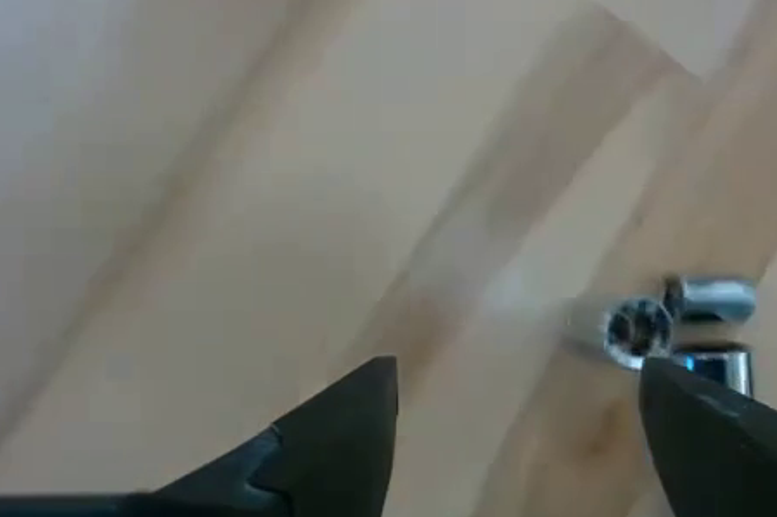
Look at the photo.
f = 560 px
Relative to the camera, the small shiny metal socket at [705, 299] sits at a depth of 14.3 centimeters.
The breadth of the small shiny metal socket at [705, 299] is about 1.2 centimeters.
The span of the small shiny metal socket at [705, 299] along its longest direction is 2.3 centimeters.
